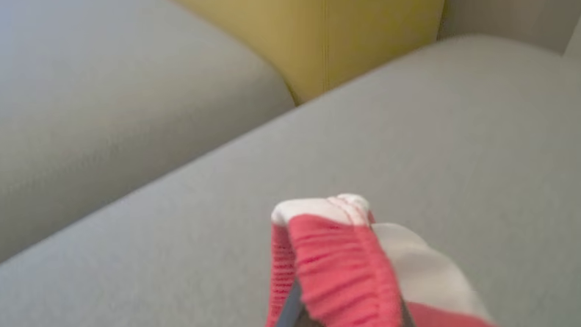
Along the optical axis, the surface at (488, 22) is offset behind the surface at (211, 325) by 15.5 inches.
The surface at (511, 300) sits 7.8 inches from the camera.
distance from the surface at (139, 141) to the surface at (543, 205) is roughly 17.1 inches
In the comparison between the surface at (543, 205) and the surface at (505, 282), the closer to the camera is the surface at (505, 282).
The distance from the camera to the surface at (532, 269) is 8.4 inches.
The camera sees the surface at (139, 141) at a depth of 18.3 inches.
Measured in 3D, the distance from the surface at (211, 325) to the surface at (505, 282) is 7.3 inches.
